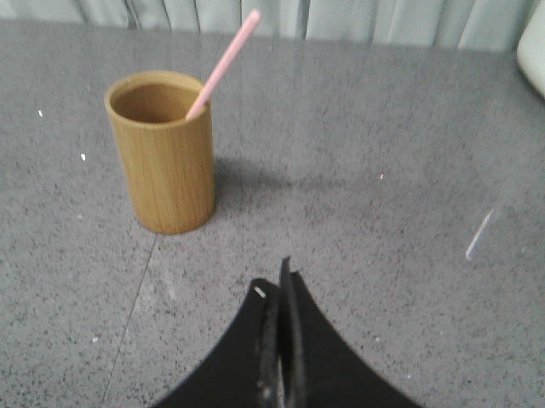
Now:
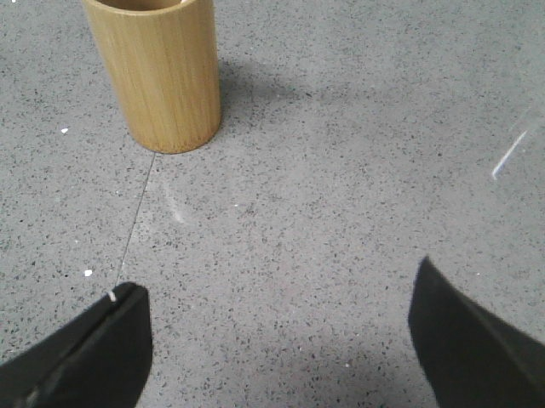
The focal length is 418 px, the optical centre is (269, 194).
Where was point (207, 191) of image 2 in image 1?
[202, 266]
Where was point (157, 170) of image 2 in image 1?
[158, 249]
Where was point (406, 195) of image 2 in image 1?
[375, 265]
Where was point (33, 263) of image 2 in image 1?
[46, 331]
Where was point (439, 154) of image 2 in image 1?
[402, 231]
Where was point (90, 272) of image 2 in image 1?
[97, 338]
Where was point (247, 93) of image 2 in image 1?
[237, 183]
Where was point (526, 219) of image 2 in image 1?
[480, 285]
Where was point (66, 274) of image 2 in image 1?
[75, 341]
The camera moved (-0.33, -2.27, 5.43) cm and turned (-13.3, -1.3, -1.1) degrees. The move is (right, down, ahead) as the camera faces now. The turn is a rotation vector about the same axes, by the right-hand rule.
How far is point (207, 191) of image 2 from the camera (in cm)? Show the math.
In image 1: (202, 266)
Lens distortion: small
Corrected for the turn = (202, 266) rotated by (13.3, 1.3, 1.1) degrees = (212, 167)
Shift in y = 167 - 191 = -24 px
Pixels from centre = 167 - 194 = -27 px
Depth = (focal length * move down - pixels from centre * move ahead) / shift = (418 * (-2.27) - (-27) * 5.43) / (-24) = (-948.86 - (-146.61)) / (-24) = -802.25 / (-24) = 33.4 cm
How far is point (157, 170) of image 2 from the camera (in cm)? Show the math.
In image 1: (158, 249)
Lens distortion: small
Corrected for the turn = (158, 249) rotated by (13.3, 1.3, 1.1) degrees = (168, 149)
Shift in y = 149 - 170 = -21 px
Pixels from centre = 149 - 194 = -45 px
Depth = (focal length * move down - pixels from centre * move ahead) / shift = (418 * (-2.27) - (-45) * 5.43) / (-21) = (-948.86 - (-244.35)) / (-21) = -704.51 / (-21) = 33.5 cm
